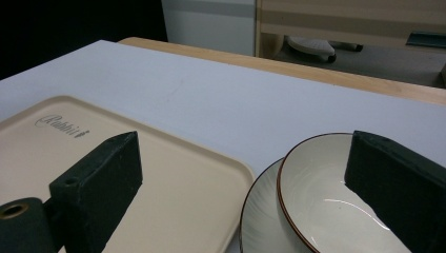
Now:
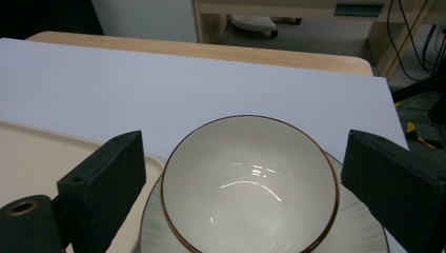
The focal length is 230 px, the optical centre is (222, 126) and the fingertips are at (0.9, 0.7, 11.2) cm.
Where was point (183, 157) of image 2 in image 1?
[292, 164]
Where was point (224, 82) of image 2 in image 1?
[304, 100]
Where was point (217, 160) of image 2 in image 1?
[315, 174]
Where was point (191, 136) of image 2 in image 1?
[302, 145]
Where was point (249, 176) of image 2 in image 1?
[344, 196]
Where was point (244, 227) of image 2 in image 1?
[342, 248]
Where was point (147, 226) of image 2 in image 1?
[245, 227]
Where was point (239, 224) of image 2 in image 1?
[336, 243]
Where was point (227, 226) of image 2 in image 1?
[323, 243]
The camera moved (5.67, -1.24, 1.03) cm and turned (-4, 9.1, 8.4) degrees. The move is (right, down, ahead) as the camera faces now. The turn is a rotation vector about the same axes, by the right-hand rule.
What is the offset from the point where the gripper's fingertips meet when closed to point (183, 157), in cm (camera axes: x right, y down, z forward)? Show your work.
Same point in image 1: (292, 164)
Lens distortion: small
With the camera's turn undone = (292, 164) rotated by (4, -9.1, -8.4) degrees = (257, 139)
Disparity in x = 257 - 183 = 74 px
Pixels from centre = 257 - 222 = 35 px
Depth = (focal length × move right - pixels from centre × move ahead) / disparity = (230 × 5.67 - 35 × 1.03) / 74 = (1304.1 - 36.05) / 74 = 1268.05 / 74 = 17.1 cm
Right of the camera = (x - centre x) × depth / focal length = (183 - 222) × 17.1 / 230 = -2.9 cm
Down from the camera = (y - centre y) × depth / focal length = (157 - 126) × 17.1 / 230 = 2.3 cm
From the fingertips = (right, down, depth) - fingertips = (-2.9, 2.3, 17.1) - (0.9, 0.7, 11.2) = (-3.8, 1.6, 5.9) cm
Would closing now pinch that exact spot? no
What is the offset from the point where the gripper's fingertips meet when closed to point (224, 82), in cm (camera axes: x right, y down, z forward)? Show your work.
Same point in image 1: (304, 100)
Lens distortion: small
With the camera's turn undone = (304, 100) rotated by (4, -9.1, -8.4) degrees = (260, 76)
Disparity in x = 260 - 224 = 36 px
Pixels from centre = 260 - 222 = 38 px
Depth = (focal length × move right - pixels from centre × move ahead) / disparity = (230 × 5.67 - 38 × 1.03) / 36 = (1304.1 - 39.14) / 36 = 1264.96 / 36 = 35.1 cm
Right of the camera = (x - centre x) × depth / focal length = (224 - 222) × 35.1 / 230 = 0.3 cm
Down from the camera = (y - centre y) × depth / focal length = (82 - 126) × 35.1 / 230 = -6.7 cm
From the fingertips = (right, down, depth) - fingertips = (0.3, -6.7, 35.1) - (0.9, 0.7, 11.2) = (-0.6, -7.4, 23.9) cm
Would closing now pinch that exact spot? no
